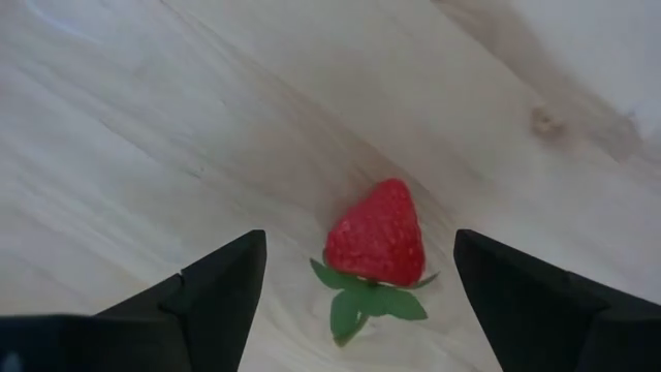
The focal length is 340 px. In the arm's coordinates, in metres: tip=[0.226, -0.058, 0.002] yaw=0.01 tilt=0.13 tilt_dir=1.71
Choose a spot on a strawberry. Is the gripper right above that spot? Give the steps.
Strawberry: at (376, 237)
Going straight down, the gripper lands at: (364, 247)
Offset right in the picture ≈ 0.002 m
Offset up in the picture ≈ 0.007 m
Picture right, in the arm's axes = (cos(yaw), sin(yaw)) = (cos(0.01), sin(0.01)) = (1.000, 0.010)
Picture up, in the arm's axes = (-sin(yaw), cos(yaw)) = (-0.010, 1.000)
Move = offset right × picture right + offset up × picture up = 0.002 × (1.000, 0.010) + 0.007 × (-0.010, 1.000) = (0.002, 0.007) m
Goal = tip + move = (0.226, -0.058) + (0.002, 0.007) = (0.228, -0.051) m
Distance to move = √(0.002² + 0.007²) = 0.007 m
Lined up (within 0.02 m)? 0.007 < 0.02, so yes
